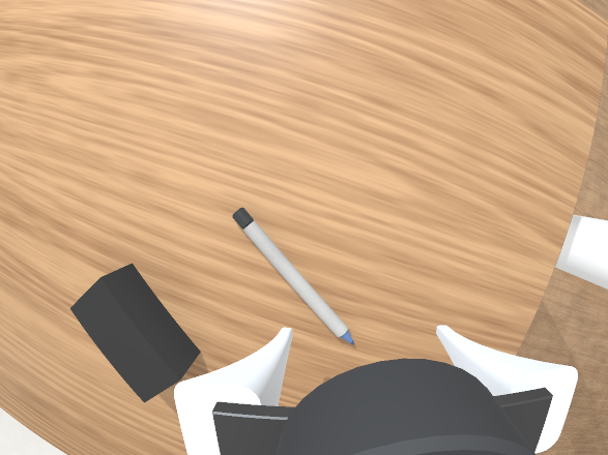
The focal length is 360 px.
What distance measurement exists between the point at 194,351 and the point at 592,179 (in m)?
1.161

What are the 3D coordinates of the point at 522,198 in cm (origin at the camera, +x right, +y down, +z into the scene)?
(14.3, -2.0, 20.2)

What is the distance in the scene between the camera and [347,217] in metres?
0.212

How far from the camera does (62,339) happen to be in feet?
0.788

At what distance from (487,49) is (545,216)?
0.120m

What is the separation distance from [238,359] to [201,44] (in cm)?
21.0

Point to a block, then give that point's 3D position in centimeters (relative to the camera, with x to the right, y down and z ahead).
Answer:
(136, 332), at (-10.0, 6.2, 18.9)

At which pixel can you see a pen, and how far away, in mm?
(291,274), 209 mm

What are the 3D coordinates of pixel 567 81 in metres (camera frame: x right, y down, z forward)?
(0.185, -0.105, 0.188)

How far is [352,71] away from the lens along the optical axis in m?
0.200

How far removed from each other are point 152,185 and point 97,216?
5.1 cm

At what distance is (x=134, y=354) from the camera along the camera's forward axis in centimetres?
19.2

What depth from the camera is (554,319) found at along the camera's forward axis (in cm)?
89.6

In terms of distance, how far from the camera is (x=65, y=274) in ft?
0.760

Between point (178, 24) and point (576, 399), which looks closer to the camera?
point (178, 24)

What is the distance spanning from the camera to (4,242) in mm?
234

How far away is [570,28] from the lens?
181 millimetres

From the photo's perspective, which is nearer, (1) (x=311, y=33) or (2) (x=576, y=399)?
(1) (x=311, y=33)
